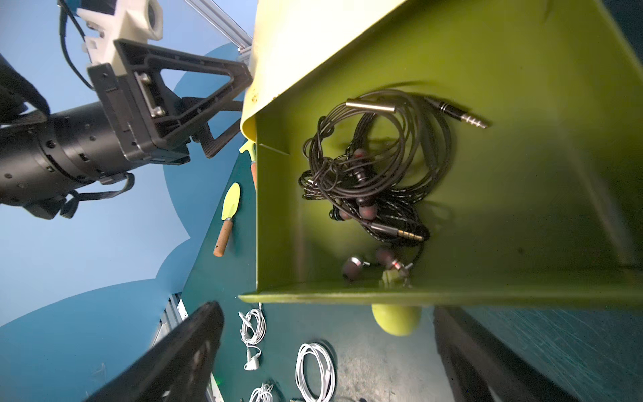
Give the 3D distance separating the surface at (x=324, y=125) and the surface at (x=145, y=231). About 656 millimetres
How far into the scene is the surface at (x=324, y=125), counting from the camera? About 177 millimetres
Taking depth into account, what's the distance between the surface at (x=209, y=268) and the surface at (x=251, y=164)? About 275 millimetres
Please tell me the depth of the surface at (x=209, y=268) as seen from the camera. About 584 millimetres
What's the depth to the surface at (x=251, y=164)? About 559 millimetres
Estimate the camera's range to the surface at (x=347, y=169). About 150 millimetres
From where this photo was taken, how far away is the surface at (x=71, y=230)? About 512 millimetres
The surface at (x=145, y=231) closer than 300 millimetres to the lens? True or false? False
